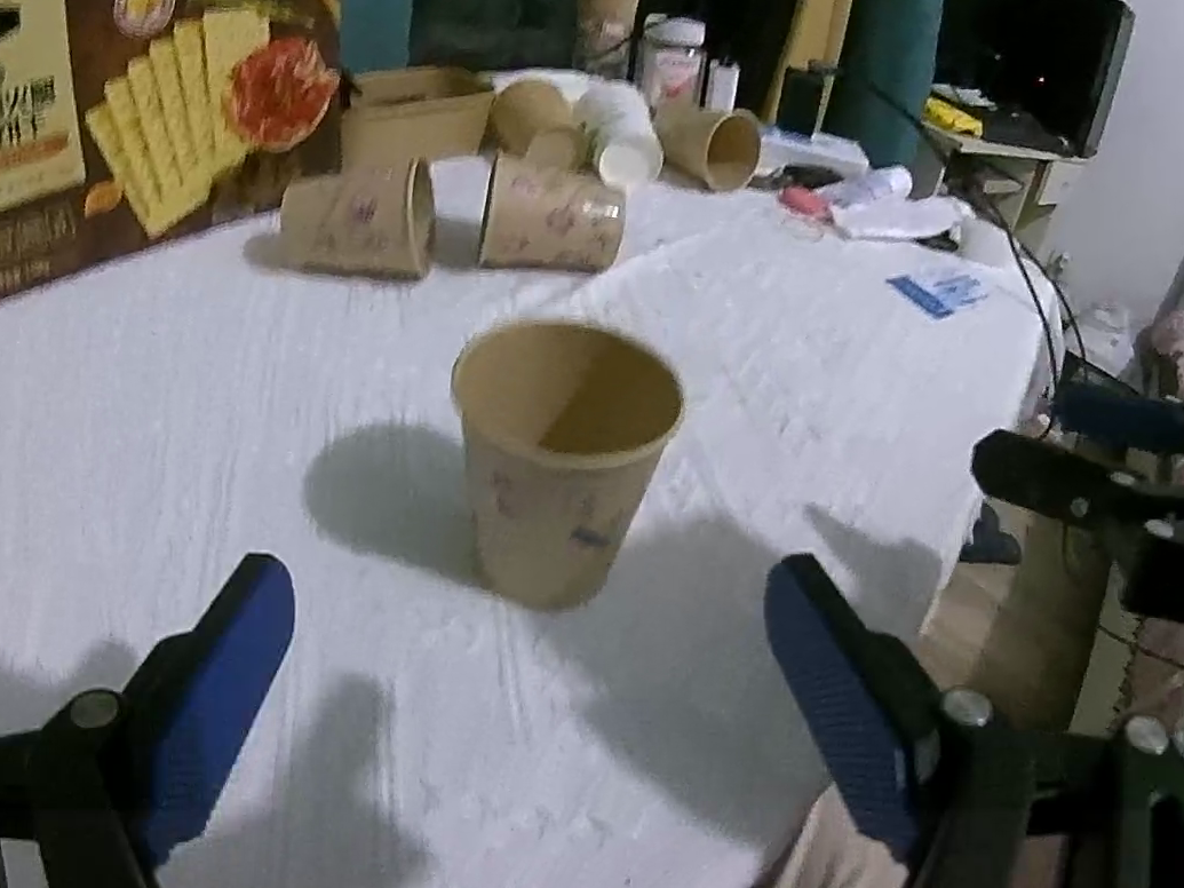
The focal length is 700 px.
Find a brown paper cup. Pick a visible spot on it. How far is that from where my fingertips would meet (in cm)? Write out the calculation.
Where the fingertips would meet: pixel (525, 555), depth ~ 13.1 cm
Brown paper cup: pixel (365, 220), depth ~ 39.0 cm
Ahead = object depth - fingertip depth = 39.0 - 13.1 = 25.9 cm
Right of the fingertips ~ -9.2 cm
Down from the fingertips ~ -12.2 cm
Straight-line distance = sqrt(ahead**2 + right**2 + down**2) = sqrt(25.9**2 + (-9.2)**2 + (-12.2)**2) = 30.1 cm
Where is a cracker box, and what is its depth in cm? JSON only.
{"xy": [105, 70], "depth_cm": 35.2}
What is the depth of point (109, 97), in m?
0.363
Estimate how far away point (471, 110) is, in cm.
58.0
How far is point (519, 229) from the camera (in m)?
0.413
